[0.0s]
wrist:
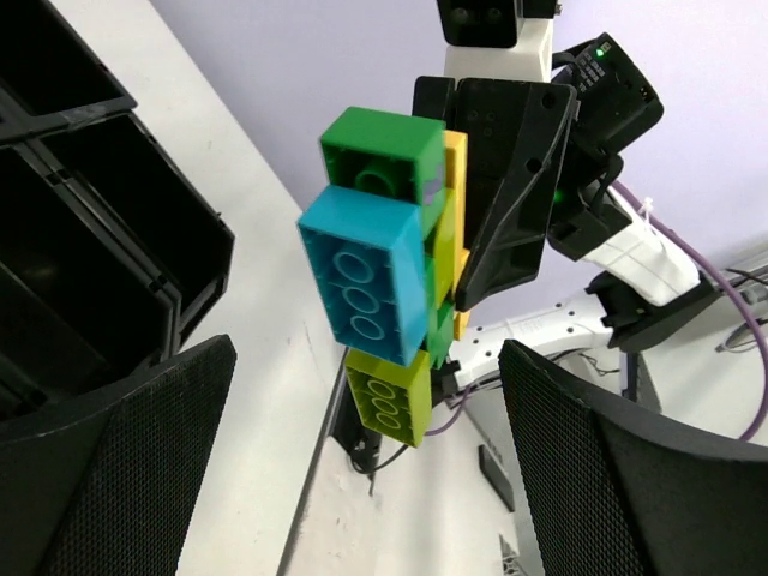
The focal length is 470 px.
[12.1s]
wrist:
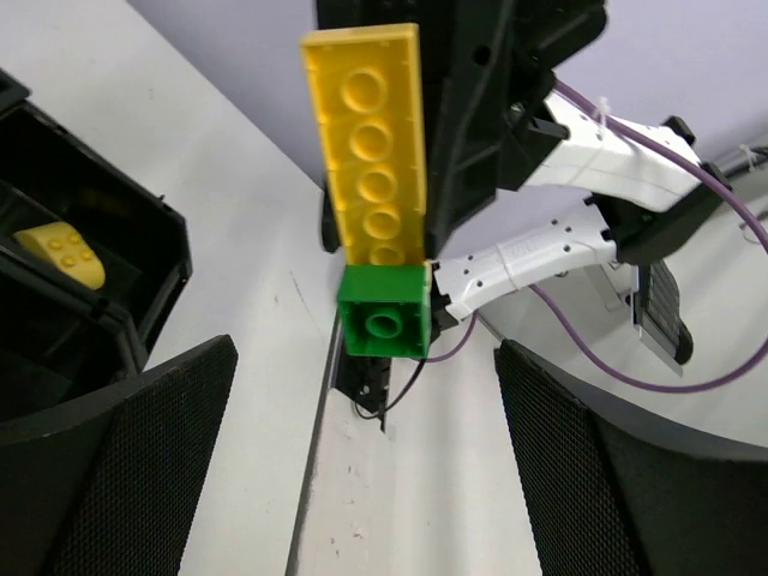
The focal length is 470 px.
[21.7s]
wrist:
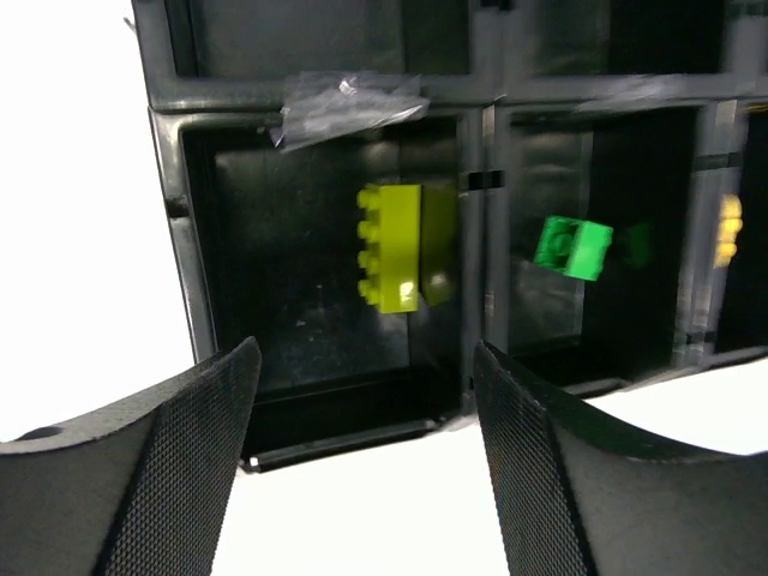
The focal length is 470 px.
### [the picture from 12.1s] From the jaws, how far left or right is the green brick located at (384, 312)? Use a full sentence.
Seen from the wrist camera, the green brick located at (384, 312) is offset from the fingertips by 0.6 cm to the right.

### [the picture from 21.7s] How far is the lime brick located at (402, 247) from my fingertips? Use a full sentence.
The Euclidean distance from the gripper fingertips to the lime brick located at (402, 247) is 8.4 cm.

